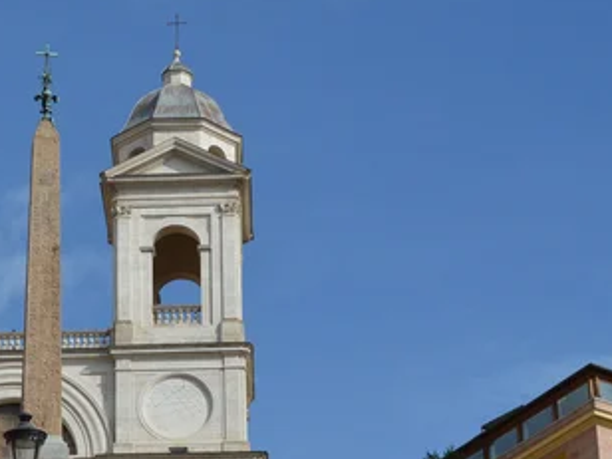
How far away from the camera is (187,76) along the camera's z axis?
77.1 meters

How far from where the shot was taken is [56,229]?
5018 cm

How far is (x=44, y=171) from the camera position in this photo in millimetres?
51372

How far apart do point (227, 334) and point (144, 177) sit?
5993 millimetres

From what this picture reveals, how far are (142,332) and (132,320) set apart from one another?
1.57 ft

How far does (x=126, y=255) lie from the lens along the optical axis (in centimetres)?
7152

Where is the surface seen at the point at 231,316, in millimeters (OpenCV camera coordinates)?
(-2292, 2690, 70492)

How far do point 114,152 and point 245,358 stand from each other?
9.45 metres

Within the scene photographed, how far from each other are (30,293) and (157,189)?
24.0 m

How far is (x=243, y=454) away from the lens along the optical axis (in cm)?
6782

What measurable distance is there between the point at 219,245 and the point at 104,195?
451cm

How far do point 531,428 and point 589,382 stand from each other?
12.9ft

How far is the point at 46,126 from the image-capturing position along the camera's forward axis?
52.1 metres

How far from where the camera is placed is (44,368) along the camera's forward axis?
46604mm

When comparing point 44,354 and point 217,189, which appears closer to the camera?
point 44,354

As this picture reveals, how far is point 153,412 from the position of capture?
69.2 metres

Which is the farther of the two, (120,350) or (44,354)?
(120,350)

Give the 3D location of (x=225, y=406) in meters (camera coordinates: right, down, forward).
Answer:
(-2.43, 5.34, 69.07)

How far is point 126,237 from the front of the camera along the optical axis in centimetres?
7184

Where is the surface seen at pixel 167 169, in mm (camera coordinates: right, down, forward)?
(-4388, -1896, 72800)
